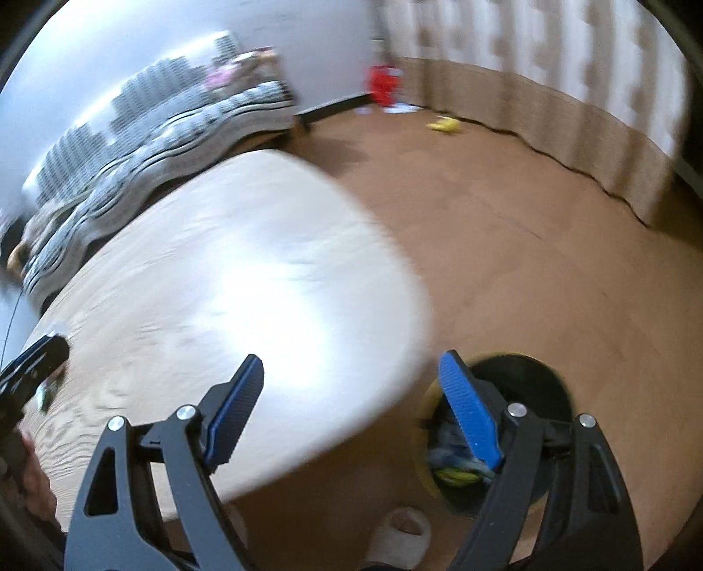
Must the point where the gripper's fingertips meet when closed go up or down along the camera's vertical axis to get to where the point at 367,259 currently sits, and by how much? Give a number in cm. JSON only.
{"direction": "up", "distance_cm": 6.0}

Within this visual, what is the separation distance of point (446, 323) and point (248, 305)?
542mm

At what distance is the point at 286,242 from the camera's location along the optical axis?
0.256m

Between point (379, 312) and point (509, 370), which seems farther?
point (509, 370)

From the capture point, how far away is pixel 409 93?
1.592 metres

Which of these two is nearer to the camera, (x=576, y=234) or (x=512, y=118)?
(x=576, y=234)

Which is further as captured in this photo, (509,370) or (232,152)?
(232,152)

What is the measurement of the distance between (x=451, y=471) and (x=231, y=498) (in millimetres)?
409

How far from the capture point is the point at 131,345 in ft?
0.698

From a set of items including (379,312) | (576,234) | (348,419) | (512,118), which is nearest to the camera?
(348,419)

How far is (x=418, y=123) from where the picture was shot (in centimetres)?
144.6

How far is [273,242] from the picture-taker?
0.851 ft

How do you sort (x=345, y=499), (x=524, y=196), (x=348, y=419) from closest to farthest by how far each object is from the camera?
(x=348, y=419)
(x=345, y=499)
(x=524, y=196)

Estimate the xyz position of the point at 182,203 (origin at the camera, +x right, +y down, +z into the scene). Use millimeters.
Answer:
(-290, -144, 376)

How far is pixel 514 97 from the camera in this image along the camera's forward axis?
1033 mm

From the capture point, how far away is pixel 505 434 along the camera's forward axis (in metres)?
0.065

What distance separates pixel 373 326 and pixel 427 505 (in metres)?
0.490

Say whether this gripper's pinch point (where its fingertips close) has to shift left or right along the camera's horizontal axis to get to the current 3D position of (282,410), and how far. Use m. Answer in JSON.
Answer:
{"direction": "left", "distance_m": 0.047}

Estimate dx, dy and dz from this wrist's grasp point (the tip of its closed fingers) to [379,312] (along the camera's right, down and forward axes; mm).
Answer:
(18, -19, 64)

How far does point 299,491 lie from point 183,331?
0.472 metres

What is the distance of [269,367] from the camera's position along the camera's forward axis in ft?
0.589

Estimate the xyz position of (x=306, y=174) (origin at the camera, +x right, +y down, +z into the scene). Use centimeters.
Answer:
(-6.2, -15.2, 33.5)

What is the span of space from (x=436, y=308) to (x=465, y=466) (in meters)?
0.401

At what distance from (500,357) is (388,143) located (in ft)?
4.267

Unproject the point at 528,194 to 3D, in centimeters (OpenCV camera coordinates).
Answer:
(72.9, -38.8, 89.8)

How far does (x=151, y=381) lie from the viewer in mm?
184

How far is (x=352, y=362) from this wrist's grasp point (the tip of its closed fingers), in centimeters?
4.6
